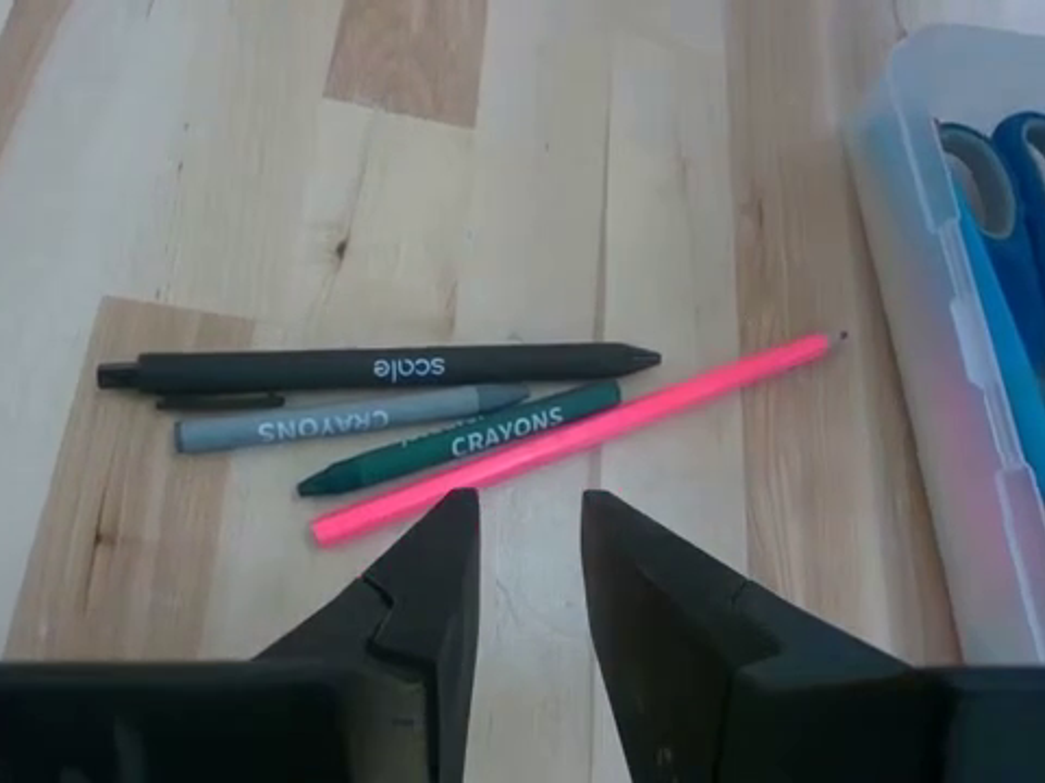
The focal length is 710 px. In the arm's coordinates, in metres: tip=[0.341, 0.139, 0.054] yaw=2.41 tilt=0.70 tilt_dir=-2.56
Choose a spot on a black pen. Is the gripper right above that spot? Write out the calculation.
Black pen: at (375, 364)
Where the gripper would land: (444, 558)
Offset right in the image ≈ -0.021 m
Offset up in the image ≈ 0.047 m
Image right, in the arm's axes = (cos(yaw), sin(yaw)) = (cos(2.41), sin(2.41)) = (-0.744, 0.668)
Image up, in the arm's axes = (-sin(yaw), cos(yaw)) = (-0.668, -0.744)
Move = offset right × image right + offset up × image up = -0.021 × (-0.744, 0.668) + 0.047 × (-0.668, -0.744) = (-0.016, -0.049) m
New position = tip + move = (0.341, 0.139) + (-0.016, -0.049) = (0.325, 0.090) m
Length of the move = √((-0.016)² + (-0.049)²) = 0.052 m
Lined up (within 0.02 m)? 0.052 ≥ 0.02, so no
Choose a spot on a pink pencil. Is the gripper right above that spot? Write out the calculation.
Pink pencil: at (582, 436)
Where the gripper would land: (444, 558)
Offset right in the image ≈ 0.036 m
Offset up in the image ≈ 0.033 m
Image right, in the arm's axes = (cos(yaw), sin(yaw)) = (cos(2.41), sin(2.41)) = (-0.744, 0.668)
Image up, in the arm's axes = (-sin(yaw), cos(yaw)) = (-0.668, -0.744)
Move = offset right × image right + offset up × image up = 0.036 × (-0.744, 0.668) + 0.033 × (-0.668, -0.744) = (-0.049, -0.001) m
New position = tip + move = (0.341, 0.139) + (-0.049, -0.001) = (0.292, 0.138) m
Length of the move = √((-0.049)² + (-0.001)²) = 0.049 m
Lined up (within 0.02 m)? 0.049 ≥ 0.02, so no
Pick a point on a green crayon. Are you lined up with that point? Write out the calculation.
Green crayon: at (462, 442)
Where the gripper would land: (444, 558)
Offset right in the image ≈ 0.003 m
Offset up in the image ≈ 0.028 m
Image right, in the arm's axes = (cos(yaw), sin(yaw)) = (cos(2.41), sin(2.41)) = (-0.744, 0.668)
Image up, in the arm's axes = (-sin(yaw), cos(yaw)) = (-0.668, -0.744)
Move = offset right × image right + offset up × image up = 0.003 × (-0.744, 0.668) + 0.028 × (-0.668, -0.744) = (-0.021, -0.019) m
New position = tip + move = (0.341, 0.139) + (-0.021, -0.019) = (0.320, 0.120) m
Length of the move = √((-0.021)² + (-0.019)²) = 0.028 m
Lined up (within 0.02 m)? 0.028 ≥ 0.02, so no
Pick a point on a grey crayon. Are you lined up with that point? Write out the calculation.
Grey crayon: at (353, 425)
Where the gripper would land: (444, 558)
Offset right in the image ≈ -0.024 m
Offset up in the image ≈ 0.032 m
Image right, in the arm's axes = (cos(yaw), sin(yaw)) = (cos(2.41), sin(2.41)) = (-0.744, 0.668)
Image up, in the arm's axes = (-sin(yaw), cos(yaw)) = (-0.668, -0.744)
Move = offset right × image right + offset up × image up = -0.024 × (-0.744, 0.668) + 0.032 × (-0.668, -0.744) = (-0.004, -0.040) m
New position = tip + move = (0.341, 0.139) + (-0.004, -0.040) = (0.337, 0.099) m
Length of the move = √((-0.004)² + (-0.040)²) = 0.040 m
Lined up (within 0.02 m)? 0.040 ≥ 0.02, so no
